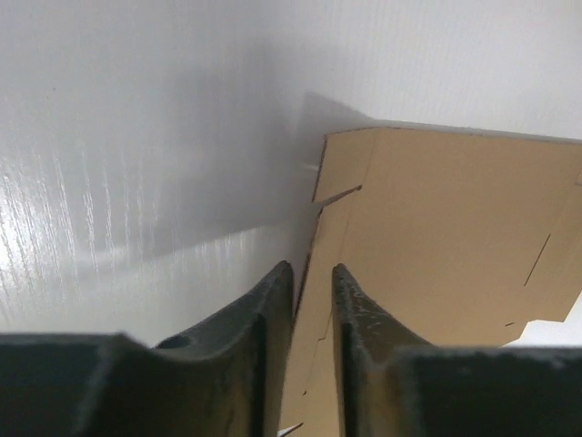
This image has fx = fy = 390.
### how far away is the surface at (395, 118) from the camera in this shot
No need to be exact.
17 cm

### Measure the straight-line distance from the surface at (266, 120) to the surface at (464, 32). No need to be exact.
10 cm

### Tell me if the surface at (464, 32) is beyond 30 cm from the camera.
no

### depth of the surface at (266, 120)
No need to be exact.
14 cm

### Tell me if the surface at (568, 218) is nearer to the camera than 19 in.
yes

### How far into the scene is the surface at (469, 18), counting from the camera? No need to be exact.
16 cm

